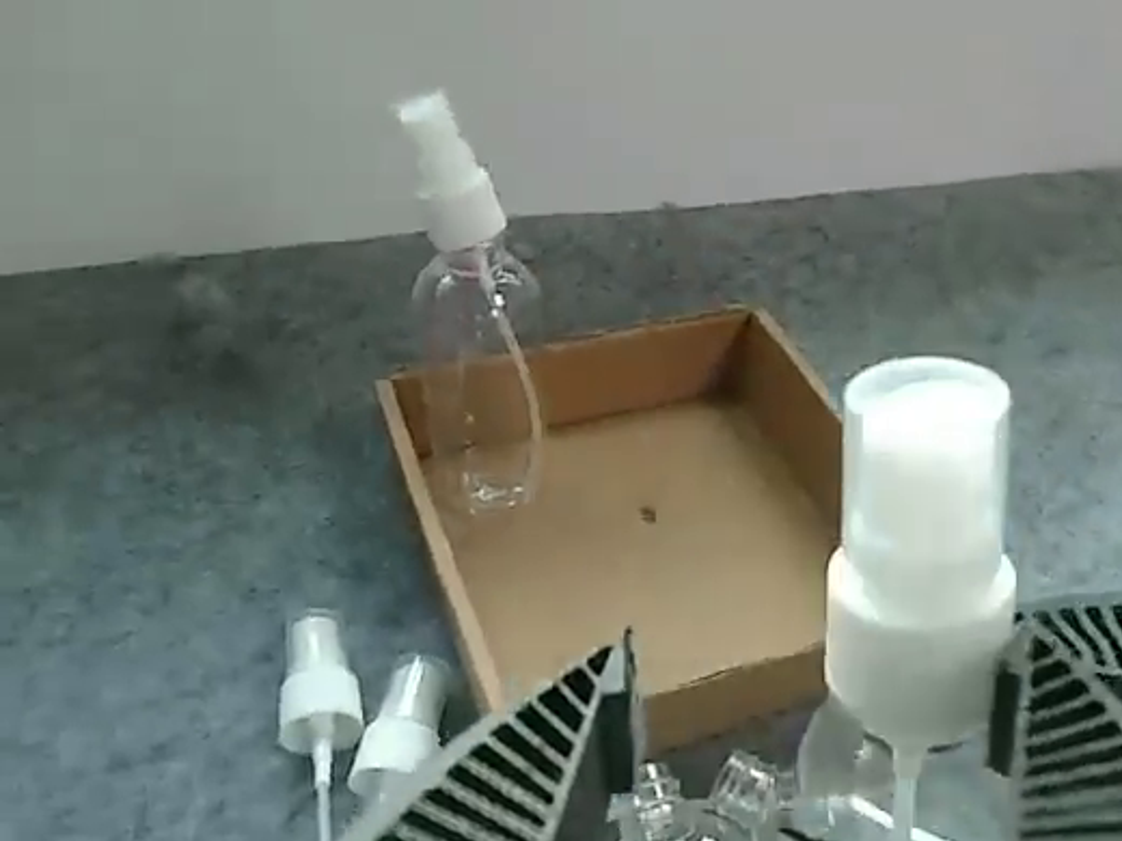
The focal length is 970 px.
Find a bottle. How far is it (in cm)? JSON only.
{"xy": [477, 296], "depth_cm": 29.1}
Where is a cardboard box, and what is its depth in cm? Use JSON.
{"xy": [678, 522], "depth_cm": 34.9}
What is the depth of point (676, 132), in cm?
48.3
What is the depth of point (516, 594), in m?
0.322
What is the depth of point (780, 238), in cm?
47.2
